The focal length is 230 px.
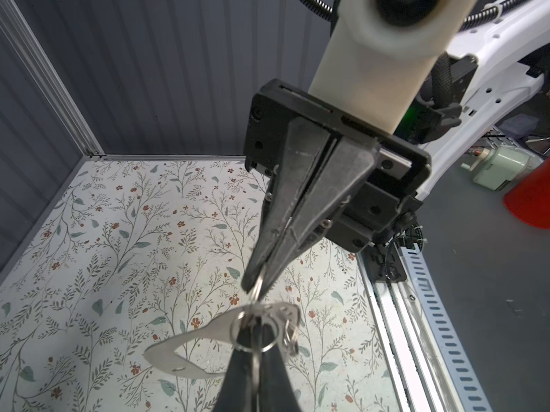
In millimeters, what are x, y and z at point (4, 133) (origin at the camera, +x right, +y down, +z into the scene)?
(-572, -143, 438)

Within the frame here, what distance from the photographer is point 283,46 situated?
20.60 inches

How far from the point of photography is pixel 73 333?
36.5 cm

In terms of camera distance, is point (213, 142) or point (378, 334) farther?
point (213, 142)

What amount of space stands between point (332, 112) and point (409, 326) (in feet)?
1.42

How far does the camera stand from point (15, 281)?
0.41 meters

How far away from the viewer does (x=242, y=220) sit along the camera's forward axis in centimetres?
53.3

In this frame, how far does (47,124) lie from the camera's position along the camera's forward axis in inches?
21.08

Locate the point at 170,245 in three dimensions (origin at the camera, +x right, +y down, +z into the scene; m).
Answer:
(-0.227, 0.080, 0.481)

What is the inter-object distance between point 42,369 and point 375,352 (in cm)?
53.5

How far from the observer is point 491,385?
385 millimetres

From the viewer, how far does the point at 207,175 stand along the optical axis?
24.18 inches

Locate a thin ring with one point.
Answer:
[256,290]

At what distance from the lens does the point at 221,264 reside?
465 mm

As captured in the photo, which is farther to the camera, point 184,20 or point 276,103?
point 184,20

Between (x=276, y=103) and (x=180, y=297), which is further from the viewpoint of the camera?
(x=180, y=297)

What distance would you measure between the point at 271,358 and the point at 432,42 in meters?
0.11

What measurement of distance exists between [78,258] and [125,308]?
0.533ft
